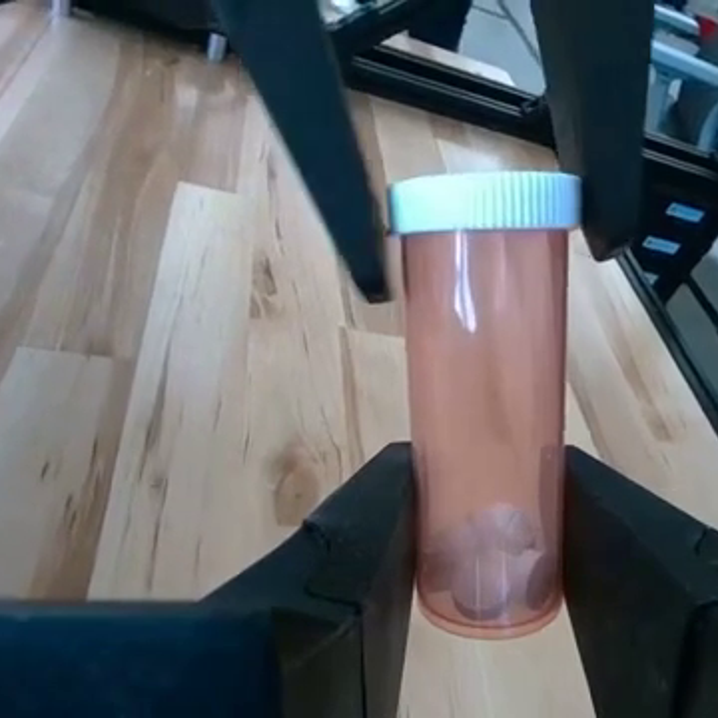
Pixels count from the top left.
Judging by the image, how wide do you think the pink bottle is?
=> 0.8 inches
Okay, and how long is the pink bottle?
=> 2.5 inches
Compute the depth of the pink bottle in camera coordinates.
=> 3.2 inches
